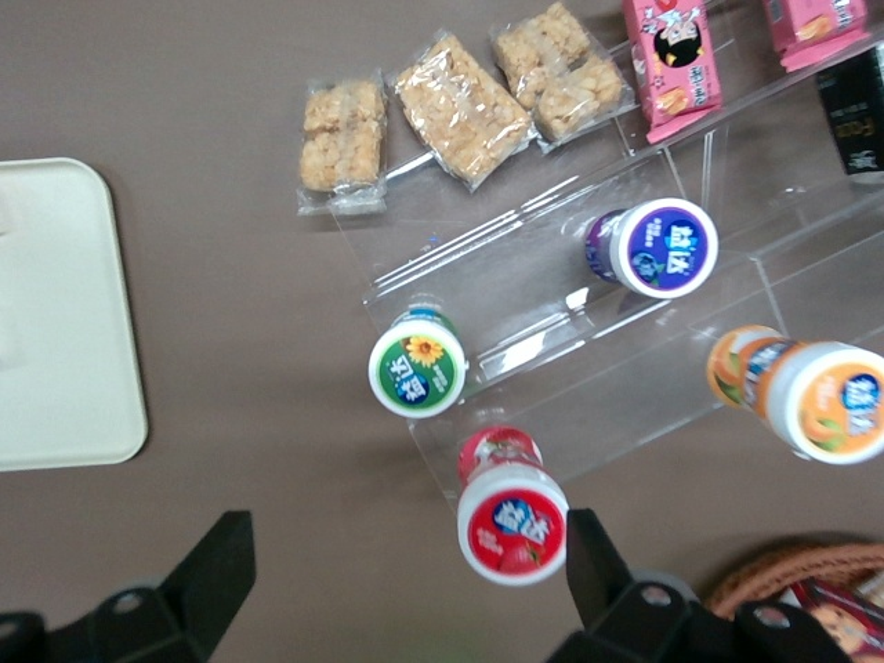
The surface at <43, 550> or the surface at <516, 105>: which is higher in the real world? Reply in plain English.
It's the surface at <516, 105>.
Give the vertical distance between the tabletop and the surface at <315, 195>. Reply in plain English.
Its height is 0.042 m.
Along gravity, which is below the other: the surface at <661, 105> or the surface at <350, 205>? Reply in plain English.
It's the surface at <350, 205>.
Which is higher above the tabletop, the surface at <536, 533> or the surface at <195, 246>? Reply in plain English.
It's the surface at <536, 533>.
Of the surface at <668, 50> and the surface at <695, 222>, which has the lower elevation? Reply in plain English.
It's the surface at <668, 50>.
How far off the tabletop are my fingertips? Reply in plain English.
The drop is 0.316 m.
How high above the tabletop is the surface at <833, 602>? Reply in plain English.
It's 0.040 m up.
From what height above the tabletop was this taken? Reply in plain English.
It's 0.461 m up.
